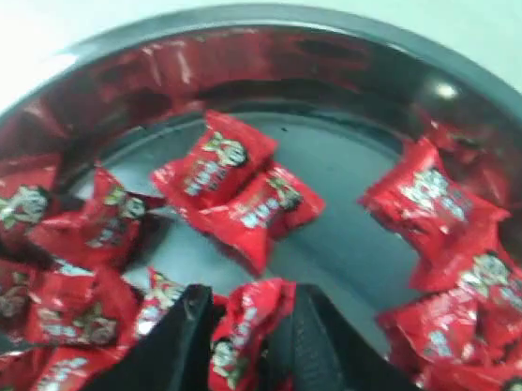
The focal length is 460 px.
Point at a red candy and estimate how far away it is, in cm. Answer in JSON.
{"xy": [275, 203], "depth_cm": 15.6}
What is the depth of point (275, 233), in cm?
16.0
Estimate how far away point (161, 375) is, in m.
0.07
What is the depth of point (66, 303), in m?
0.14
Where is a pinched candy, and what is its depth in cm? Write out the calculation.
Position in the image: (415, 200)
Endpoints: (405, 238), (455, 183)
Span in pixels = sqrt((455 - 405)^2 + (238 - 183)^2) = 74 px
True span: about 2.6 cm
Depth = focal length * true span / span in pixels = 460 * 2.6 / 74 = 16.2 cm
